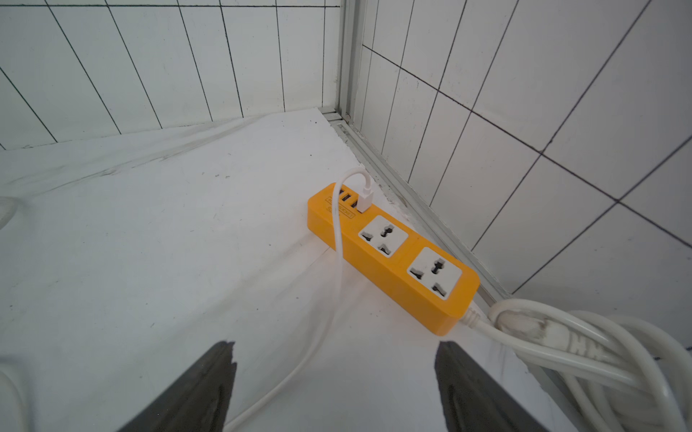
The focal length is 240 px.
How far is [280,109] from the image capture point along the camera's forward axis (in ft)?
1.443

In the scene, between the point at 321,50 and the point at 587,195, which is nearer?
the point at 587,195

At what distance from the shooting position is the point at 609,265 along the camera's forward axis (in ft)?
0.647

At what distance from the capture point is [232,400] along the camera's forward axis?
15.9 cm

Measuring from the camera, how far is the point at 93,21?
0.955 ft

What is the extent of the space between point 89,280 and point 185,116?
27.1cm

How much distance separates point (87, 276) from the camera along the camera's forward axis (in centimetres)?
21.0

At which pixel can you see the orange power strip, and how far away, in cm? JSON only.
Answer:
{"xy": [393, 254], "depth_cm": 20.7}

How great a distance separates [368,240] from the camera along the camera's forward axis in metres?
0.217

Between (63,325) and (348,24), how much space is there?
1.588 ft

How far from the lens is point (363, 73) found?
17.05 inches

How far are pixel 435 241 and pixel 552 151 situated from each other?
13.1 centimetres

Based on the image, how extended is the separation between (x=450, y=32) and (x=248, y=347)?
0.361 m

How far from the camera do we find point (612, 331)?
15.8 cm

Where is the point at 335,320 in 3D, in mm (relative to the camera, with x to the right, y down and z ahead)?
(-3, 80, 198)

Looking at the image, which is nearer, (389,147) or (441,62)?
(441,62)

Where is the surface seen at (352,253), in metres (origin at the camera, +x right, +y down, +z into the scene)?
(0.013, 0.032, 0.224)

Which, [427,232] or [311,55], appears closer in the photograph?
[427,232]
